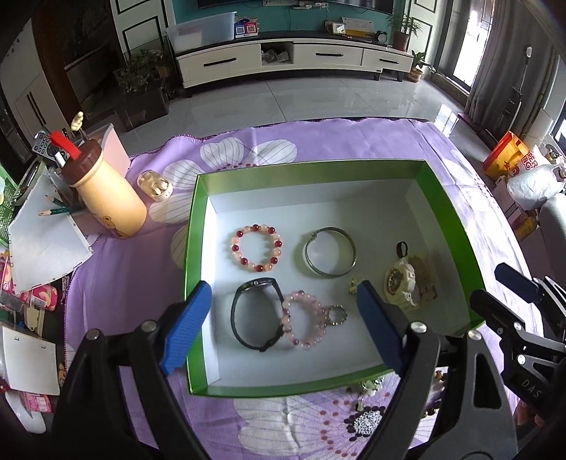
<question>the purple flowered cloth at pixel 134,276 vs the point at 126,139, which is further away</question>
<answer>the point at 126,139</answer>
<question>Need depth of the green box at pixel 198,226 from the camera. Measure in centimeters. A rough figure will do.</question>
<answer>Looks like 20cm.</answer>
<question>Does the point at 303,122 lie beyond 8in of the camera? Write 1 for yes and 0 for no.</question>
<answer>1</answer>
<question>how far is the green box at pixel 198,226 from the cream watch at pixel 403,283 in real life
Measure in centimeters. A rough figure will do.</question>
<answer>Estimated: 21cm.</answer>
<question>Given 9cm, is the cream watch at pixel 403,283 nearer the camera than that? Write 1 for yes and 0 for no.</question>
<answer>0</answer>
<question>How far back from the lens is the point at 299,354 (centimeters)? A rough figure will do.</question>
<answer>I'd estimate 19cm.</answer>
